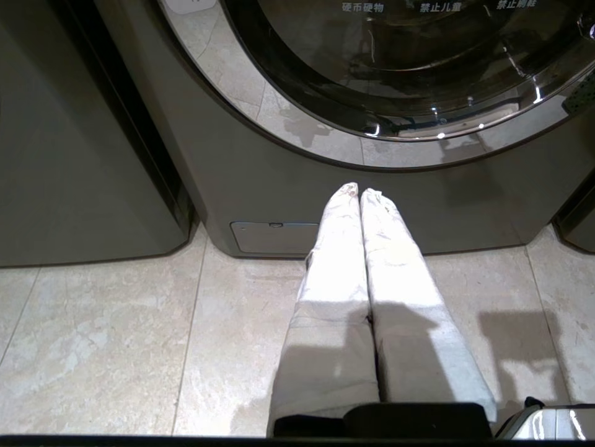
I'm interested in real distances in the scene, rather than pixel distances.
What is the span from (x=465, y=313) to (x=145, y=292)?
610mm

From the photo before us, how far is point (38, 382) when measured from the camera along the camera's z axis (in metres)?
0.718

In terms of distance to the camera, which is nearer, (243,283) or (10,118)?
(10,118)

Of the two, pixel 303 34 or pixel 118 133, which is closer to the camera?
pixel 303 34

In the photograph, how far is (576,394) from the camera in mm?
635

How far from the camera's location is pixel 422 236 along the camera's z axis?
2.377ft

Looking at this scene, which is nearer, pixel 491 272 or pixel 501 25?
pixel 501 25

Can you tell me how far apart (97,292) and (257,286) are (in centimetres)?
30.9

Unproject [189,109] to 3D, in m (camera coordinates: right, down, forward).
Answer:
(-0.124, -0.132, 0.476)

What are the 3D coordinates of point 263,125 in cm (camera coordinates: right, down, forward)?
(-3.9, -11.5, 47.7)

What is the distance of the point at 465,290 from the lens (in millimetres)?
751

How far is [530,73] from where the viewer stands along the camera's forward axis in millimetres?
431

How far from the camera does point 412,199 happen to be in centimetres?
62.1

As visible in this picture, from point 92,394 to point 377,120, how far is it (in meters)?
0.646

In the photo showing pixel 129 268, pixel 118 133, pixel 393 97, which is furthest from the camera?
pixel 129 268

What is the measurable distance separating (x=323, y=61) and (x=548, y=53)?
0.240m

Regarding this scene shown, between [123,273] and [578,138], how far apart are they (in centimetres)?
81.1

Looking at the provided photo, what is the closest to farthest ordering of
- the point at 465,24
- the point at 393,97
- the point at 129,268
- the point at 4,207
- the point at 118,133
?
the point at 465,24 < the point at 393,97 < the point at 118,133 < the point at 4,207 < the point at 129,268

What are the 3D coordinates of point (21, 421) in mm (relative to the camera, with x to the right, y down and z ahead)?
(-456, 328, 686)

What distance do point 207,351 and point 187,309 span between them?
0.094 metres

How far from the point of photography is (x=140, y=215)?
2.268ft

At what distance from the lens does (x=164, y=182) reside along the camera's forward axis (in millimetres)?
691

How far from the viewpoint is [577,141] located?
520mm
